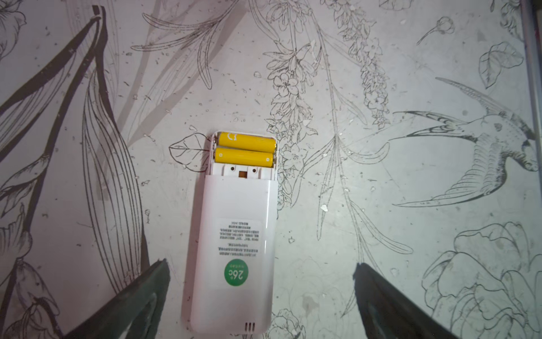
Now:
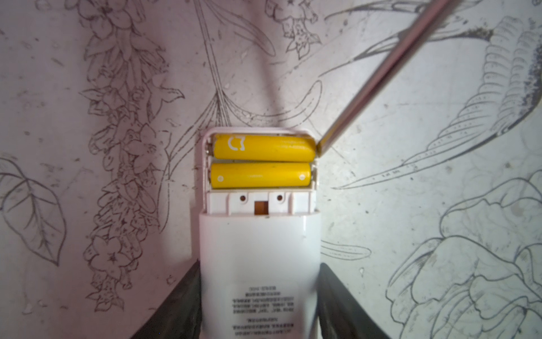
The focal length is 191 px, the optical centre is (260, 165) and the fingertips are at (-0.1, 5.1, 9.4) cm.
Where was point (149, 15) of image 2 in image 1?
[307, 91]
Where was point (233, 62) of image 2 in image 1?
[345, 123]
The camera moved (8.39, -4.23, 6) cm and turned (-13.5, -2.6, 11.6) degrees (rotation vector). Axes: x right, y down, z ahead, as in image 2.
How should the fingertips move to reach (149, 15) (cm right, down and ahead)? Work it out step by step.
Same point in image 1: (307, 91)
Lens distortion: small
Corrected for the turn = (307, 91) rotated by (13.5, 2.6, -11.6) degrees = (300, 21)
Shift in x = 300 - 149 = 151 px
Pixels from centre = 300 - 260 = 40 px
Depth = (focal length × move right - pixels from centre × move ahead) / shift = (191 × 8.39 - 40 × 6) / 151 = (1602.49 - 240) / 151 = 1362.49 / 151 = 9.0 cm
Right of the camera ≈ -5.2 cm
Down from the camera ≈ -6.7 cm
From the fingertips = (right, down, depth) - fingertips = (-5.2, -6.7, 9.0) - (-0.1, 5.1, 9.4) = (-5.1, -11.8, -0.4) cm
Between the fingers? no
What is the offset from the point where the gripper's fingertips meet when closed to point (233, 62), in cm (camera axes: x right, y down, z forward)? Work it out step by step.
Same point in image 1: (345, 123)
Lens distortion: small
Corrected for the turn = (345, 123) rotated by (13.5, 2.6, -11.6) degrees = (348, 51)
Shift in x = 348 - 233 = 115 px
Pixels from centre = 348 - 260 = 88 px
Depth = (focal length × move right - pixels from centre × move ahead) / shift = (191 × 8.39 - 88 × 6) / 115 = (1602.49 - 528) / 115 = 1074.49 / 115 = 9.3 cm
Right of the camera ≈ -1.3 cm
Down from the camera ≈ -4.7 cm
From the fingertips = (right, down, depth) - fingertips = (-1.3, -4.7, 9.3) - (-0.1, 5.1, 9.4) = (-1.2, -9.8, -0.1) cm
Between the fingers? no
